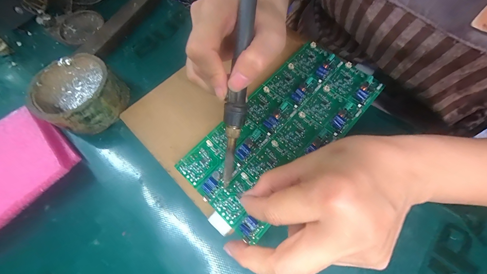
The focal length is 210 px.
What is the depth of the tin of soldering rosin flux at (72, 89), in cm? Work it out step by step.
Opposite edges: (27, 93), (129, 93)
Actual size ~ 12.2 cm
Size in the image = 129 - 27 = 102 px
Depth = focal length * actual size / size in the image = 210 * 12.2 / 102 = 25.1 cm
